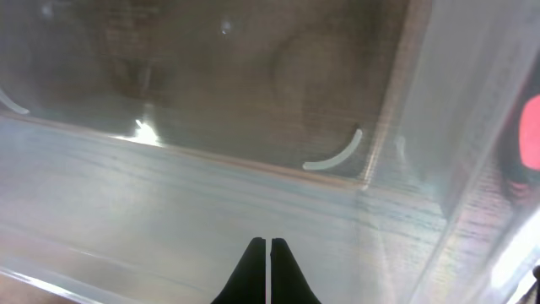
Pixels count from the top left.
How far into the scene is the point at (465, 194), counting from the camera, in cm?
about 14.5 cm
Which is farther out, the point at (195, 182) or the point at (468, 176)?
the point at (195, 182)
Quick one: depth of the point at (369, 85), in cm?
about 13.7 cm
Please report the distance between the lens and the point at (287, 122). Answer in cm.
about 15.7 cm
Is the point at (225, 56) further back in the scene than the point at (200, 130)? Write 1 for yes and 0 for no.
0
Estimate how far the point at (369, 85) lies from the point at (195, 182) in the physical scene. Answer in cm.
about 13.0 cm
